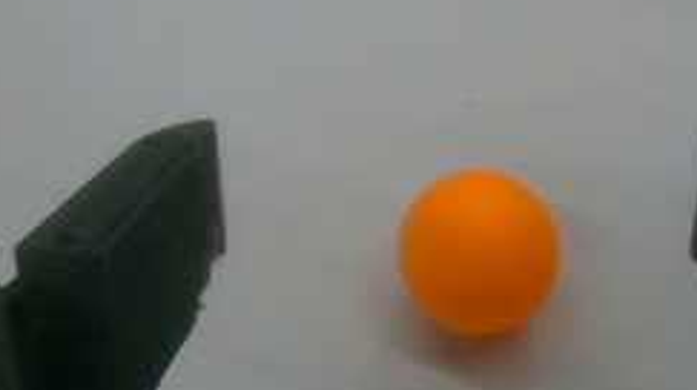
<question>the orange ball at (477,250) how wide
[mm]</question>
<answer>39</answer>
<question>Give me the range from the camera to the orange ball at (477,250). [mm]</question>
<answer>145</answer>
